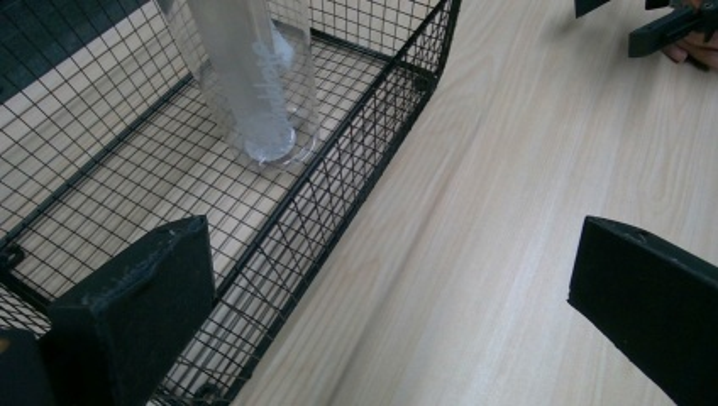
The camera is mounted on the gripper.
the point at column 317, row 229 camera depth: 272mm
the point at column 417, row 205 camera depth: 282mm
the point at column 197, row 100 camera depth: 338mm
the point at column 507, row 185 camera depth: 290mm
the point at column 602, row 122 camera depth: 319mm
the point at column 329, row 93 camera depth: 337mm
